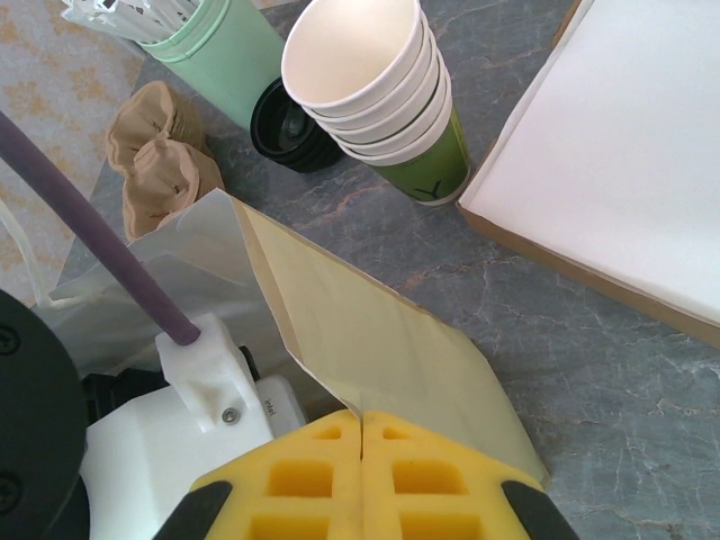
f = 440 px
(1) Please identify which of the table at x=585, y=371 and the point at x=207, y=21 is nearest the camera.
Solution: table at x=585, y=371
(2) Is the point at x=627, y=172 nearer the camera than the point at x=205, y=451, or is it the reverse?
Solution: point at x=205, y=451
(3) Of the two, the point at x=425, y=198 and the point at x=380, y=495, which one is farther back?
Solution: point at x=425, y=198
